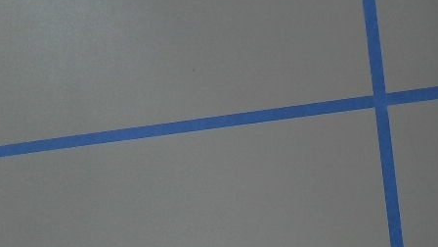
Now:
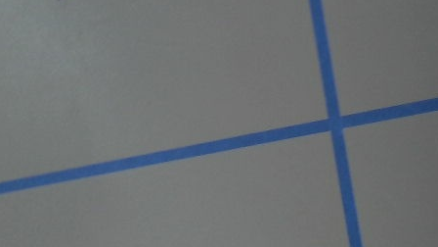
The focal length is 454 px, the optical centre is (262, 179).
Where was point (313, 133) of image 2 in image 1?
[357, 109]
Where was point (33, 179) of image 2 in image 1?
[72, 142]
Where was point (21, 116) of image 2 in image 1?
[63, 77]
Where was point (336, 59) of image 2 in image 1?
[385, 36]
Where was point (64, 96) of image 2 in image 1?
[107, 60]
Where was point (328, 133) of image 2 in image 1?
[373, 110]
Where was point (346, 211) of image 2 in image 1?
[386, 188]
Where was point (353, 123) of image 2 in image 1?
[398, 100]
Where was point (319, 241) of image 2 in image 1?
[357, 217]
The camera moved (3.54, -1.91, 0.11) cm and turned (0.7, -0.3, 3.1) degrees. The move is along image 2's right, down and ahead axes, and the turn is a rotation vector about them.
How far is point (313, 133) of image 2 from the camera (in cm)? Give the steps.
Same point in image 1: (357, 109)
Lens distortion: small
Without the rotation = (357, 109) rotated by (-0.7, 0.3, -3.1) degrees = (356, 110)
Parallax in x = 356 - 313 = 43 px
Pixels from centre = 356 - 262 = 94 px
Depth = (focal length · move right - pixels from centre · move ahead) / parallax = (454 · 3.54 - 94 · 0.11) / 43 = (1607.16 - 10.34) / 43 = 1596.82 / 43 = 37.1 cm
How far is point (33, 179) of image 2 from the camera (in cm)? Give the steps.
Same point in image 1: (72, 142)
Lens distortion: small
Without the rotation = (72, 142) rotated by (-0.7, 0.3, -3.1) degrees = (73, 158)
Parallax in x = 73 - 33 = 40 px
Pixels from centre = 73 - 262 = -189 px
Depth = (focal length · move right - pixels from centre · move ahead) / parallax = (454 · 3.54 - (-189) · 0.11) / 40 = (1607.16 - (-20.79)) / 40 = 1627.95 / 40 = 40.7 cm
